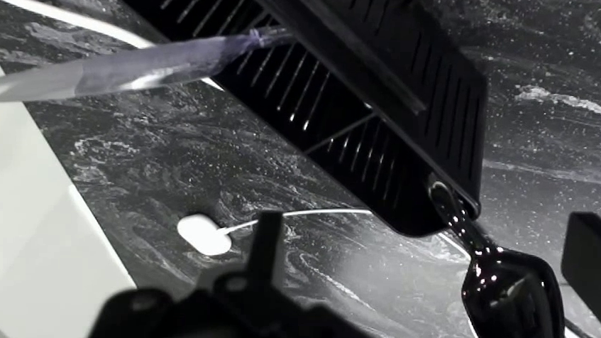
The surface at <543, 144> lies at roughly 39.2 centimeters from the camera.
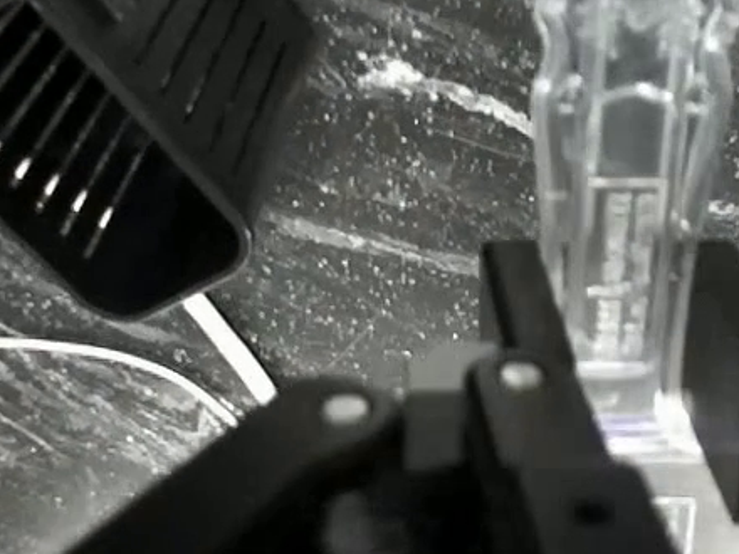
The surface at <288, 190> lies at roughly 46.8 centimeters from the camera.
